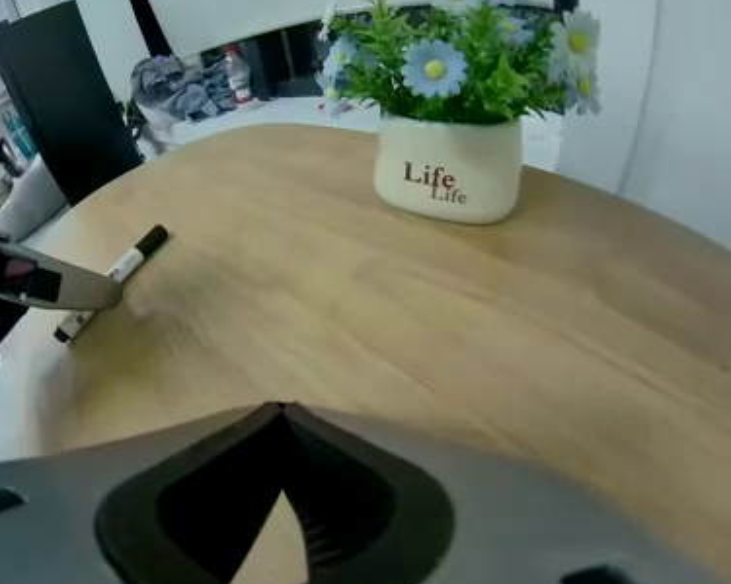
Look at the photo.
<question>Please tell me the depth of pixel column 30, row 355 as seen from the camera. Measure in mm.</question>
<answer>about 148 mm</answer>
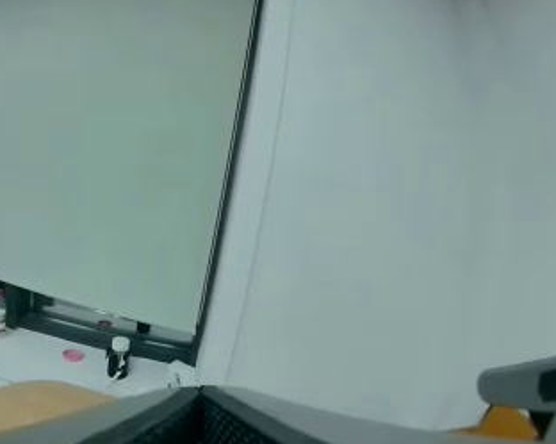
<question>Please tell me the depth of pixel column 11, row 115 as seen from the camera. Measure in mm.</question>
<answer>about 808 mm</answer>
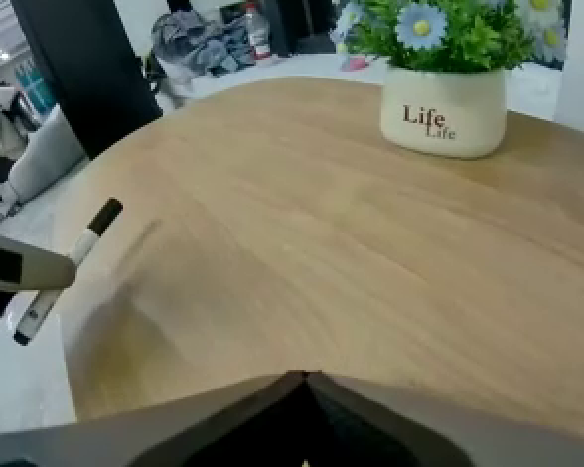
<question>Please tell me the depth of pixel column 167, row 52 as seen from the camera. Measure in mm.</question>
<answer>about 1069 mm</answer>
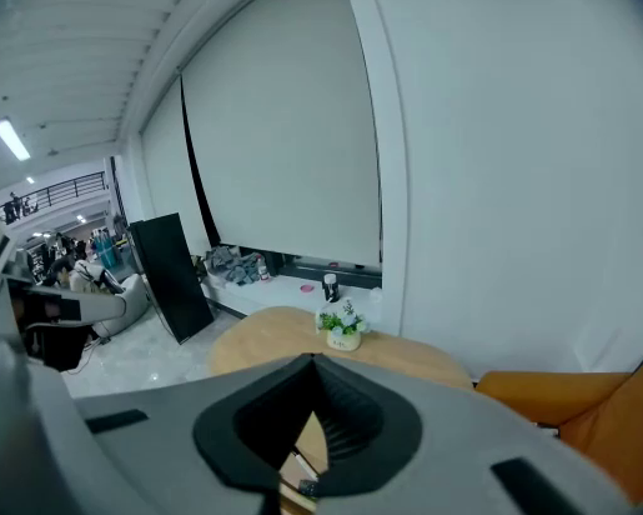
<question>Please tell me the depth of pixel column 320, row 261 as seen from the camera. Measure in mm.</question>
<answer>about 1540 mm</answer>
